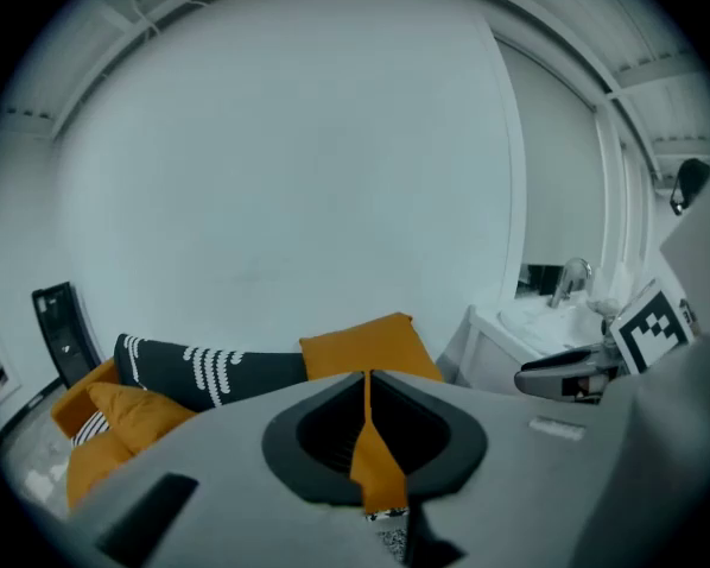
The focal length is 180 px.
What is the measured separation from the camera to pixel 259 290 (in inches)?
21.87

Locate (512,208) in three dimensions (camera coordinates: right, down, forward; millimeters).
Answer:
(575, -281, 499)

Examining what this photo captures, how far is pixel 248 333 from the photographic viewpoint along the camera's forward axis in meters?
0.593

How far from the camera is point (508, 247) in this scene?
1.768 feet

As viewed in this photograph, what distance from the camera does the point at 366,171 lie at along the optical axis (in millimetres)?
474

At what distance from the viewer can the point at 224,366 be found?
0.549 metres

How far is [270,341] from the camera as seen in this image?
603 mm

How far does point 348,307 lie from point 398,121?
2.007 feet

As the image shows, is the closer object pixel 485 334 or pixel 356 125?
pixel 356 125

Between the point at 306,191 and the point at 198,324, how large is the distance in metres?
0.657

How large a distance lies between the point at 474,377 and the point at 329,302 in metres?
0.626

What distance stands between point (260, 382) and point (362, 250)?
22.75 inches

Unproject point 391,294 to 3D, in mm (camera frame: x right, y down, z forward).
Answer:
(118, 33, 573)

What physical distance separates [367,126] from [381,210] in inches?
10.55

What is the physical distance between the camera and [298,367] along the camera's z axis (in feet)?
1.867

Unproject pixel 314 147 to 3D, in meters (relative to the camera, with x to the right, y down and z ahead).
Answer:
(-0.123, -0.401, 0.450)

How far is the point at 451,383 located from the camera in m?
0.694

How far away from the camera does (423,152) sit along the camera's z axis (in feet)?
1.500

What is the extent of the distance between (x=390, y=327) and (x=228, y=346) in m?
0.622

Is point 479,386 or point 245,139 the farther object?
point 479,386
